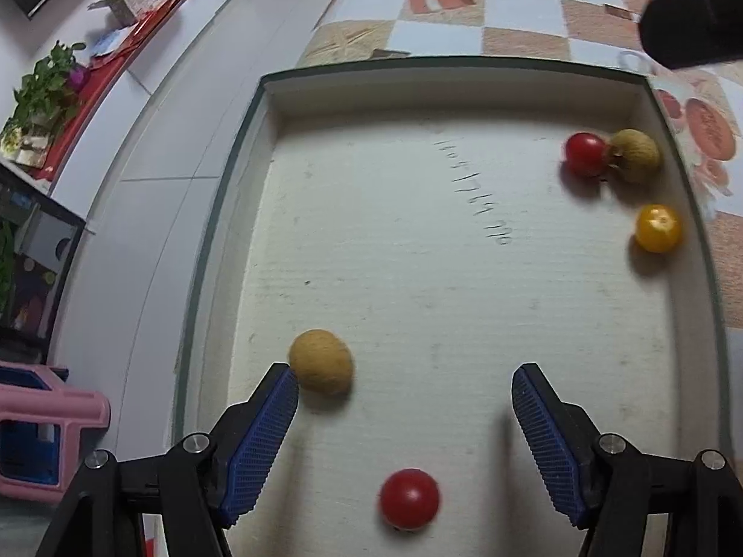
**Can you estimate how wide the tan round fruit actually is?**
26 mm.

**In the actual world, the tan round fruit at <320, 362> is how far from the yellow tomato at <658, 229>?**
148 mm.

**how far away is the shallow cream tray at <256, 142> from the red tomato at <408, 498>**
177 mm.

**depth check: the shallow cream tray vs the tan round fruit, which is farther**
The shallow cream tray.

